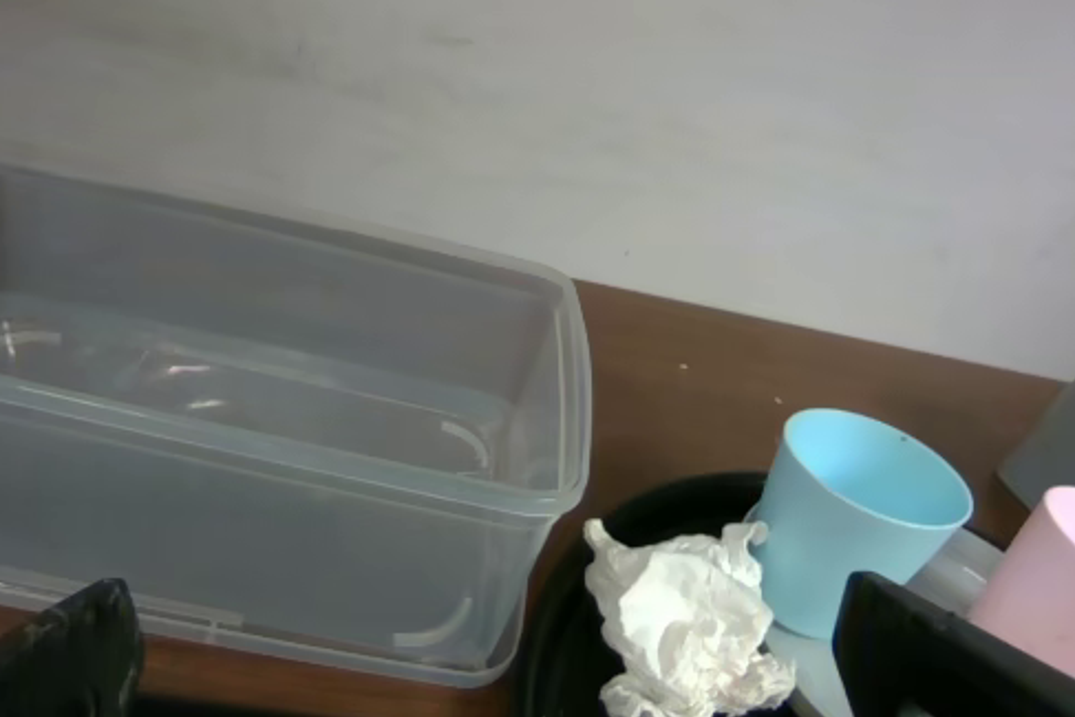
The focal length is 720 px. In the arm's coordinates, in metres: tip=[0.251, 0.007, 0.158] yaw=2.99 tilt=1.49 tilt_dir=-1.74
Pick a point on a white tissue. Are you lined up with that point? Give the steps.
White tissue: pixel (676, 592)
Where the gripper would land if lowered straight down: below the picture
Gap right in the picture ≈ 0.100 m
Gap up in the picture ≈ 0.128 m
Picture right, in the arm's axes = (cos(yaw), sin(yaw)) = (cos(2.99), sin(2.99)) = (-0.989, 0.151)
Picture up, in the arm's axes = (-sin(yaw), cos(yaw)) = (-0.151, -0.989)
Move = gap right × picture right + gap up × picture up = 0.100 × (-0.989, 0.151) + 0.128 × (-0.151, -0.989) = (-0.118, -0.111) m
Goal = tip + move = (0.251, 0.007) + (-0.118, -0.111) = (0.133, -0.104) m
Distance to move = √((-0.118)² + (-0.111)²) = 0.162 m
Lined up (within 0.02 m)? 0.162 ≥ 0.02, so no
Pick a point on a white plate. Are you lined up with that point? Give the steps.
White plate: pixel (950, 581)
Where the gripper would land if lowered straight down: below the picture
Gap right in the picture ≈ 0.287 m
Gap up in the picture ≈ 0.203 m
Picture right, in the arm's axes = (cos(yaw), sin(yaw)) = (cos(2.99), sin(2.99)) = (-0.989, 0.151)
Picture up, in the arm's axes = (-sin(yaw), cos(yaw)) = (-0.151, -0.989)
Move = gap right × picture right + gap up × picture up = 0.287 × (-0.989, 0.151) + 0.203 × (-0.151, -0.989) = (-0.314, -0.157) m
Goal = tip + move = (0.251, 0.007) + (-0.314, -0.157) = (-0.063, -0.150) m
Distance to move = √((-0.314)² + (-0.157)²) = 0.351 m
Lined up (within 0.02 m)? 0.351 ≥ 0.02, so no
